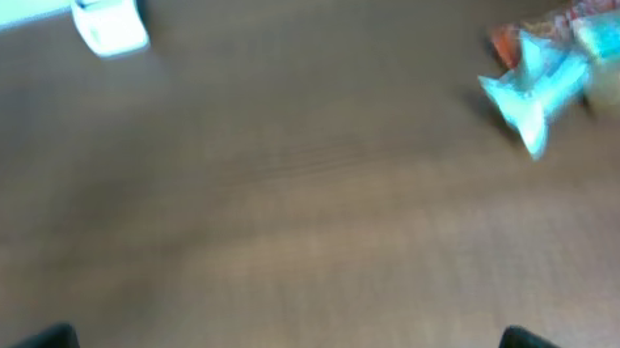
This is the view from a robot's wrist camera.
<question>For this image, is the surface at 414,33 less than 0.32 m away from the camera?</question>
<answer>no</answer>
<question>camera to the surface at 372,18 distance pls
Measure in meters.</question>
<answer>0.593 m</answer>
<question>Where along the depth axis is the surface at 226,232, counting from the camera? Measure in meters.</question>
<answer>0.458 m</answer>
<question>Give the depth of the surface at 265,8 relative to the camera. Measure in meters.</question>
<answer>0.639 m</answer>
